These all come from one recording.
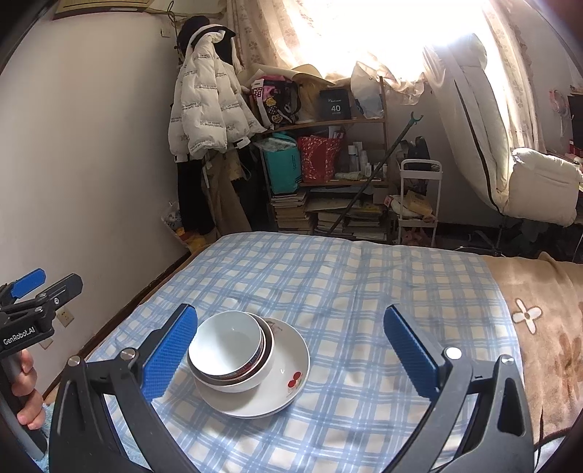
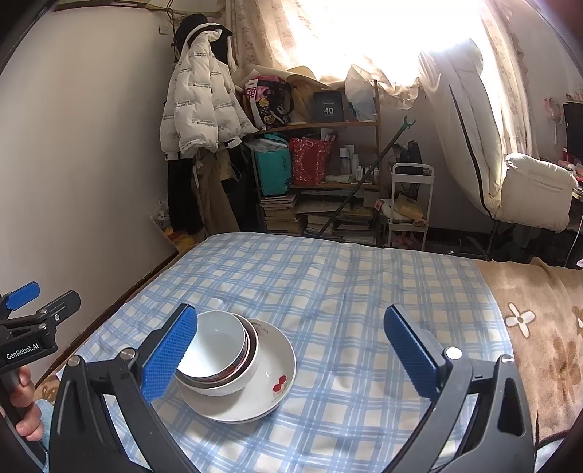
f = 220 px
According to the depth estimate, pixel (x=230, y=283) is 19.3 in from the camera.
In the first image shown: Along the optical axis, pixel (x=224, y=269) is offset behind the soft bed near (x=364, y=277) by 4.0 in.
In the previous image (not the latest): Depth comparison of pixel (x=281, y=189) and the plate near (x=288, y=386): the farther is pixel (x=281, y=189).
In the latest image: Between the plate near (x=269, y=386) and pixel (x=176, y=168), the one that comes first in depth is the plate near (x=269, y=386).
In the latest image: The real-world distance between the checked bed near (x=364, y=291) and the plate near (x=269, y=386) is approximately 10.0 in.
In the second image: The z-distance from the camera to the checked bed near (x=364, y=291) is 16.7 in.
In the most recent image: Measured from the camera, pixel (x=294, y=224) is 50.6 in away.
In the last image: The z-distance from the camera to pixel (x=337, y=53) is 34.7 in.
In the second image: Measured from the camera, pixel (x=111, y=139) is 33.2 in away.
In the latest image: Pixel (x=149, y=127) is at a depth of 41.3 in.
